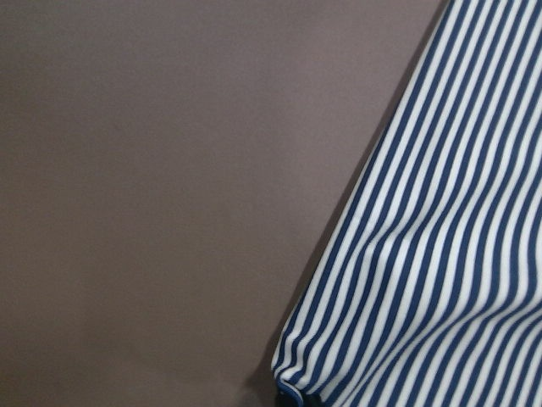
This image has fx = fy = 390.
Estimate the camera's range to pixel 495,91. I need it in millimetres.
172

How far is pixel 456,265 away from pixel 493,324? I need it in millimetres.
29

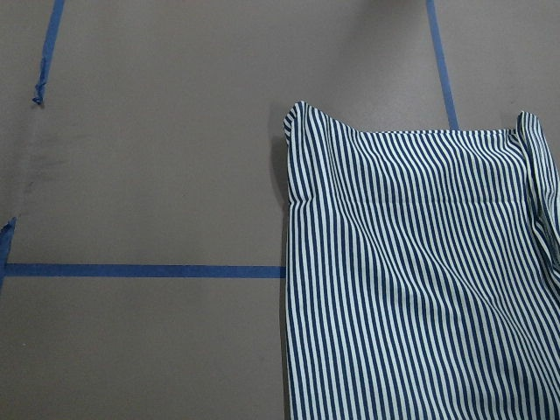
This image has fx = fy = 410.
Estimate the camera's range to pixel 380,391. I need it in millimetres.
312

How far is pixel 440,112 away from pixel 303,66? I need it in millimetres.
148

